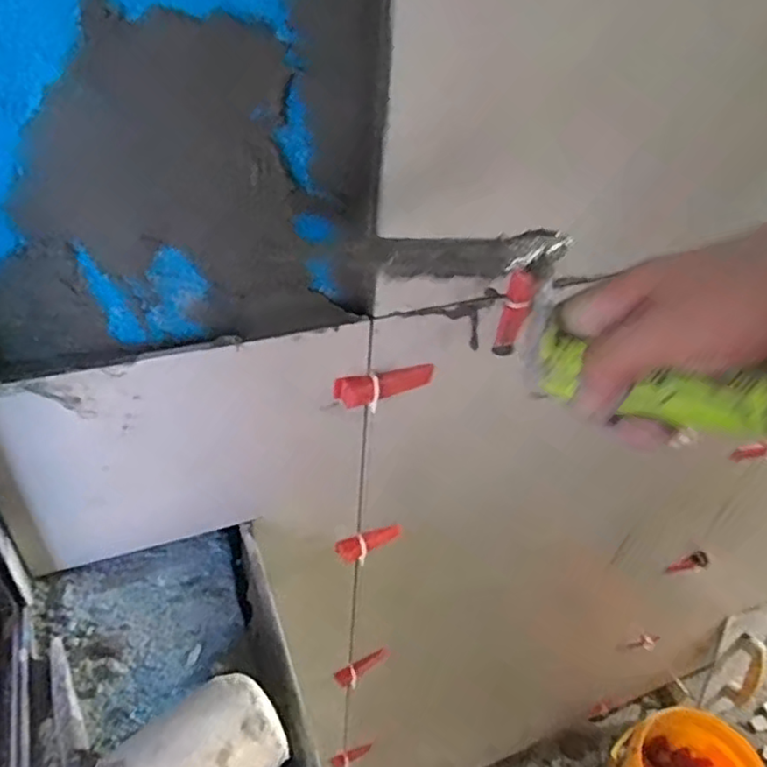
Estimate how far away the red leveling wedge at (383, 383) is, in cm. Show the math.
Opposite edges: (332, 394), (432, 378)
Physical span: about 8.2 cm
Apparent span = sqrt((432 - 332)^2 + (394 - 378)^2) = 101 px
Focal length: about 640 px
Distance from the camera = focal length * physical span / apparent span = 640 * 8.2 / 101 = 52.0 cm
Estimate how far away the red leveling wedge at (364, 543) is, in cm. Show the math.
Opposite edges: (335, 553), (401, 529)
Physical span: about 7.2 cm
Apparent span = sqrt((401 - 335)^2 + (553 - 529)^2) = 70 px
Distance from the camera = focal length * physical span / apparent span = 640 * 7.2 / 70 = 65.8 cm
